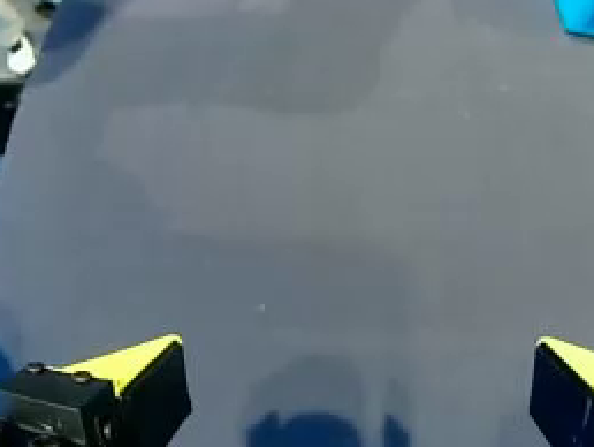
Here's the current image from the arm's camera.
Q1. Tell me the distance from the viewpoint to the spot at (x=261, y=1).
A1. Its depth is about 0.515 metres.

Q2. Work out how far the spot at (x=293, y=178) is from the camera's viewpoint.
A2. Its depth is about 0.443 metres.

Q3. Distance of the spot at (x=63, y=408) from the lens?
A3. The spot at (x=63, y=408) sits about 0.075 metres away.

